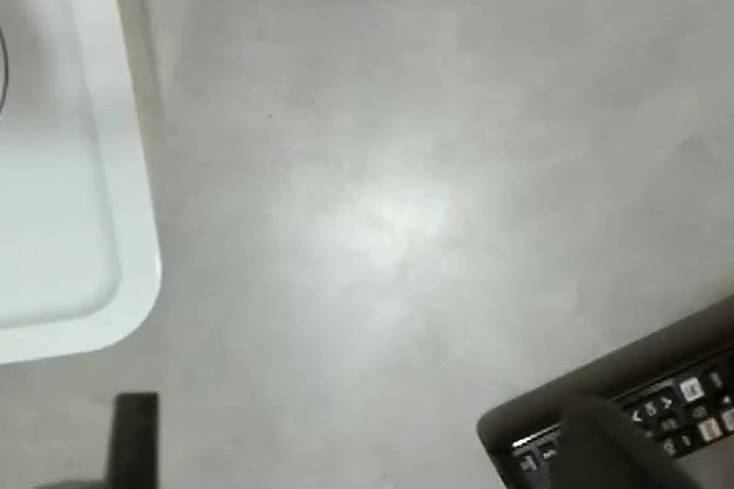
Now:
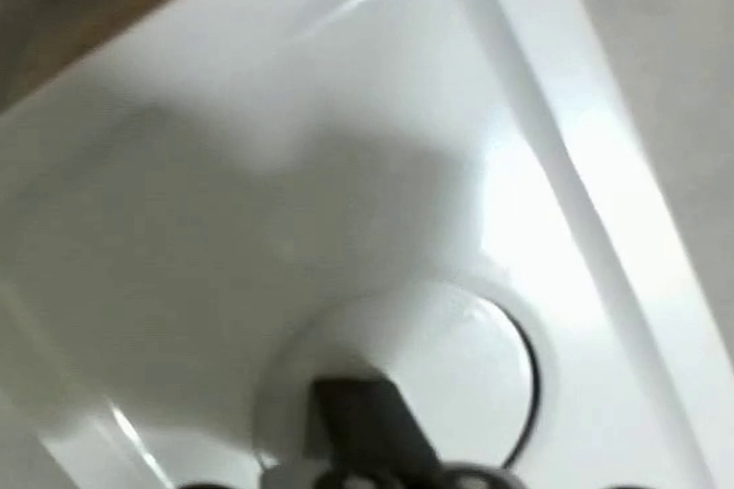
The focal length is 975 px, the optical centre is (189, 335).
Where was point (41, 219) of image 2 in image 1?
out of view
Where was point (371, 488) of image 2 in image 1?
on the gripper
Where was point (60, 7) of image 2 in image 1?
out of view
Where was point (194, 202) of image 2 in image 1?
out of view
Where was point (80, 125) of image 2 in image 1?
out of view
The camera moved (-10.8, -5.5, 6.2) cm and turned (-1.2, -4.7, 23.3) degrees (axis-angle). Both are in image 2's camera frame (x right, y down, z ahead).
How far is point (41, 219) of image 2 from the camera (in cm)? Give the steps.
In image 1: out of view, so can't triangulate
Depth by eye ≈ 15.5 cm
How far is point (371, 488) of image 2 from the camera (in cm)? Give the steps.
In image 1: it moves with the camera, so can't triangulate
Depth by eye ≈ 12.6 cm
